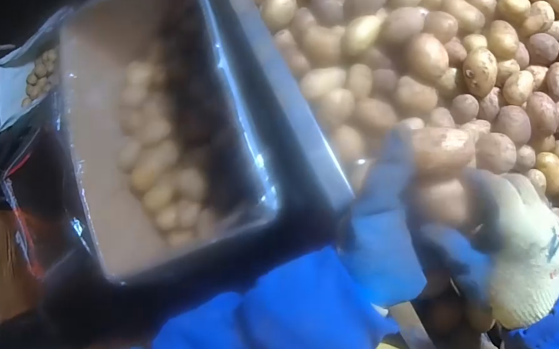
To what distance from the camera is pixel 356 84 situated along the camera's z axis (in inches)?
16.66

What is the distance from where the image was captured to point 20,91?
74.6 centimetres

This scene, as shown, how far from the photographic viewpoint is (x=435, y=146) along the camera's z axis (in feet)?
0.870

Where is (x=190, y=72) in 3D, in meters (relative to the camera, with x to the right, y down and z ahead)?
(-0.168, -0.184, 0.680)

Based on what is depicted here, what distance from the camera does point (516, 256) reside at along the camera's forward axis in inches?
9.07

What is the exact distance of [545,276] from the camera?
228 millimetres

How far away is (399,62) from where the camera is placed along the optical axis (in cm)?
40.1

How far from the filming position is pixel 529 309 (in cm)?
23.0

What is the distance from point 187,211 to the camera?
62.0 centimetres

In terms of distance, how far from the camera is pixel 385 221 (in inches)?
10.68
